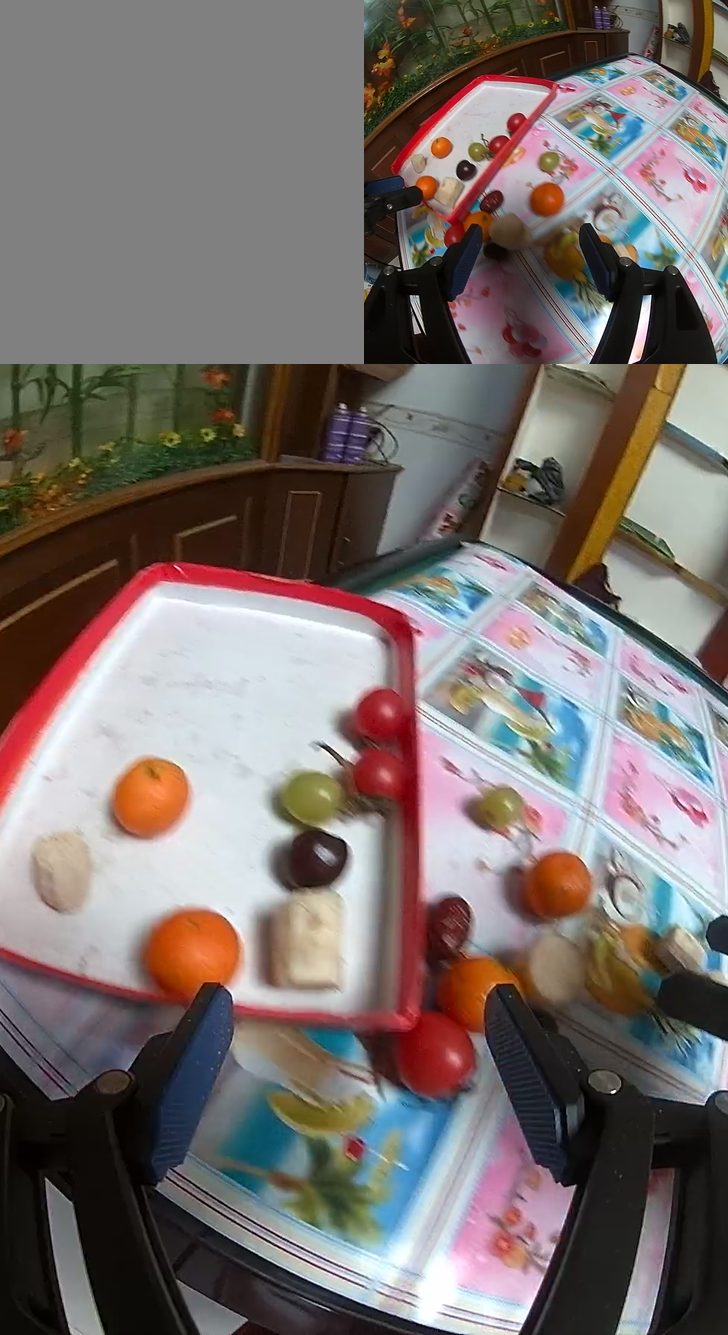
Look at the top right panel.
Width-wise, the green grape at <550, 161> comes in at 2.5 cm.
